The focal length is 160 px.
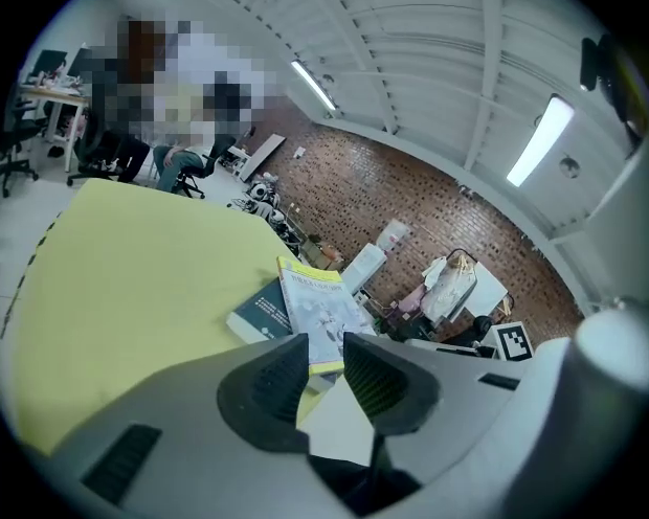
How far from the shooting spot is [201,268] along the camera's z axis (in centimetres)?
25.3

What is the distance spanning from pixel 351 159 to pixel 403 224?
1783mm

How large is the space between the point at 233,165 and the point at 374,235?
4321mm

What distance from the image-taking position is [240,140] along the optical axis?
4046mm

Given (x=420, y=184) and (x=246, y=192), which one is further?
(x=246, y=192)

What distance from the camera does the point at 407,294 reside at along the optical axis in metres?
2.18

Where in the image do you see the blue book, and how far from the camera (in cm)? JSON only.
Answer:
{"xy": [259, 312], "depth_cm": 22.9}

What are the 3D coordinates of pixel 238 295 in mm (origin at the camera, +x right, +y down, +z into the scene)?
(-159, 67, 267)

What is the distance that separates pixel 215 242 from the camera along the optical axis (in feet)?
1.08

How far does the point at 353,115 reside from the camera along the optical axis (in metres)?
2.95

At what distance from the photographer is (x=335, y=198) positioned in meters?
2.96

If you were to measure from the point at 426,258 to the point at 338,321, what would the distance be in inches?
90.56

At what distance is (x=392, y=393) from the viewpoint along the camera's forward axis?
0.06 metres

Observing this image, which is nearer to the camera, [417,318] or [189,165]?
[189,165]

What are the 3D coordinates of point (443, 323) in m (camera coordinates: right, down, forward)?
(1.608, 0.874, 1.774)

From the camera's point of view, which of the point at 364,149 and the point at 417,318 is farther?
the point at 364,149

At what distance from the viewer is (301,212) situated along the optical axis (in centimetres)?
332.6

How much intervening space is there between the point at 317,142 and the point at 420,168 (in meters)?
2.50

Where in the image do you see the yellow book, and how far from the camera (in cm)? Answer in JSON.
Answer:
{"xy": [319, 312], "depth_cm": 29.9}
